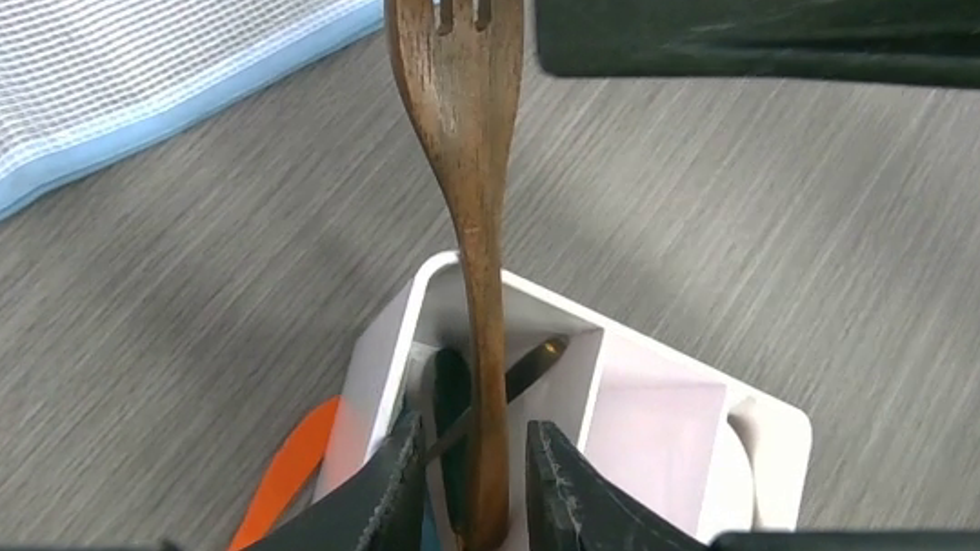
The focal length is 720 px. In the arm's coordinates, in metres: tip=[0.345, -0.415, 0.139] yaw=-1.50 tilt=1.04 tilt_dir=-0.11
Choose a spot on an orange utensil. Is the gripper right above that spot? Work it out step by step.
Orange utensil: pixel (299, 459)
Going straight down, the gripper lands at: (480, 427)
Error right in the picture ≈ -0.031 m
Error up in the picture ≈ -0.010 m
Picture right, in the arm's axes = (cos(yaw), sin(yaw)) = (cos(-1.50), sin(-1.50)) = (0.071, -0.997)
Picture up, in the arm's axes = (-sin(yaw), cos(yaw)) = (0.997, 0.071)
Move = error right × picture right + error up × picture up = -0.031 × (0.071, -0.997) + (-0.010) × (0.997, 0.071) = (-0.012, 0.030) m
Target = tip + move = (0.345, -0.415) + (-0.012, 0.030) = (0.333, -0.385) m
Distance to move = √((-0.012)² + 0.030²) = 0.032 m
Lined up (within 0.02 m)? 0.032 ≥ 0.02, so no
